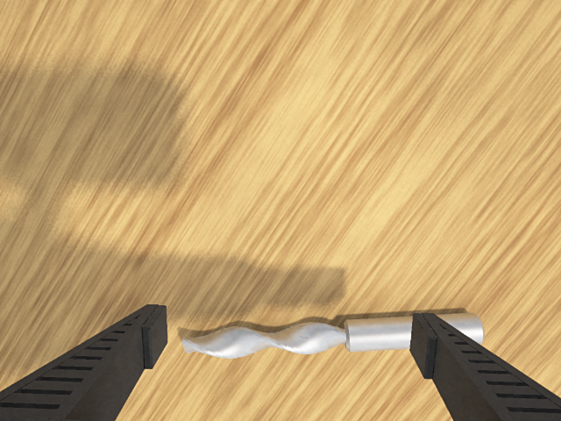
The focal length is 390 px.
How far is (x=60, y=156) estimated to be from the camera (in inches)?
6.12

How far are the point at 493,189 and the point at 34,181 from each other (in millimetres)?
181

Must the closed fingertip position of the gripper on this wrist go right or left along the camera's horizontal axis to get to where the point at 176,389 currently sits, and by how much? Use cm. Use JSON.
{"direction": "left", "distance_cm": 4.8}

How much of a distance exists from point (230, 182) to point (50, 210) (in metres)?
0.074

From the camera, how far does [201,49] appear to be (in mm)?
147

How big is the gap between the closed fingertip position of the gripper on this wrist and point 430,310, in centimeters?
7.4

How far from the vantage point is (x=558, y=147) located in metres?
0.149

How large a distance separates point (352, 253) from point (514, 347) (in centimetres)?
7.9

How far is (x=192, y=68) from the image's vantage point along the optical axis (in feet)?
0.485

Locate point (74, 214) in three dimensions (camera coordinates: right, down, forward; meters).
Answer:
(-0.083, 0.002, 0.160)

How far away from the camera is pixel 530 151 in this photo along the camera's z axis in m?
0.149

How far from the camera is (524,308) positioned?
0.527 ft

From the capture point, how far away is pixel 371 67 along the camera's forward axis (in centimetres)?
14.6

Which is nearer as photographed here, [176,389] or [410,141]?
[410,141]

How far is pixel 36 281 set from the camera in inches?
6.51

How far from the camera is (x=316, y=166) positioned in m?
0.153

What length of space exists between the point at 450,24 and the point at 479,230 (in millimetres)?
78

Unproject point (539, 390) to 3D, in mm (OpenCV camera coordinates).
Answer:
(53, 37, 80)

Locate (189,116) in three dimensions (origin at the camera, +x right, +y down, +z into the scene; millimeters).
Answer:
(-35, -36, 151)

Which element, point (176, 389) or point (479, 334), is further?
point (176, 389)

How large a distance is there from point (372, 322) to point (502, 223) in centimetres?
6.4

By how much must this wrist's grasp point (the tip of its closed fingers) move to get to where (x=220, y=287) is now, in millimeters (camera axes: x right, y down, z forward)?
(-27, -3, 45)

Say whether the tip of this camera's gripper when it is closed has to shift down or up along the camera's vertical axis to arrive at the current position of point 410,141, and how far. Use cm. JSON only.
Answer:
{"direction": "up", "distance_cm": 6.1}

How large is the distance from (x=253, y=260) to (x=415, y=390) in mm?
90

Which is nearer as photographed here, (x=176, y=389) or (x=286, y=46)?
(x=286, y=46)
